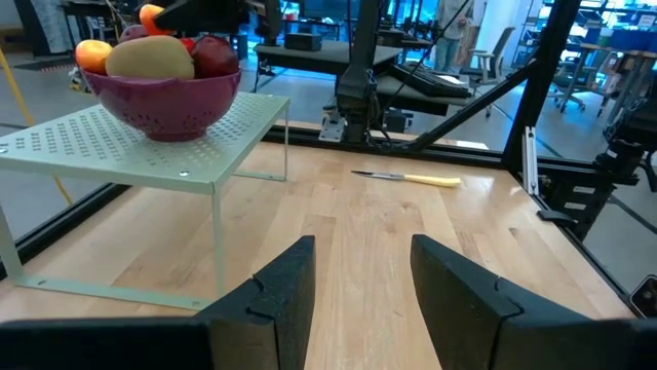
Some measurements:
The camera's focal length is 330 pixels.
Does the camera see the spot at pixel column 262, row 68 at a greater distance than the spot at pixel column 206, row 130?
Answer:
yes
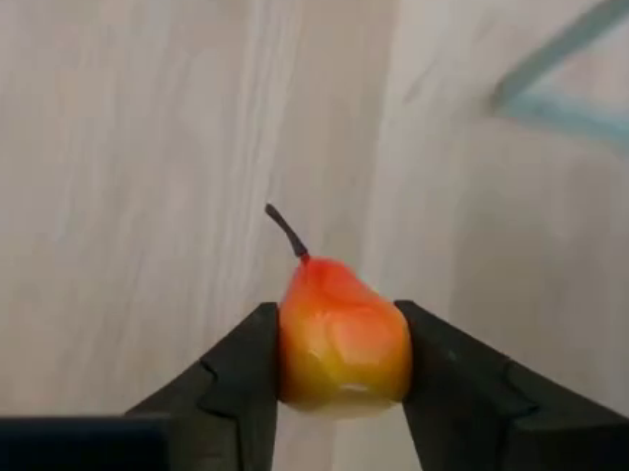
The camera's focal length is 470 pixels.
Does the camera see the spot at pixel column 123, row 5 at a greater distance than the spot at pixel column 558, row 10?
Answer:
no
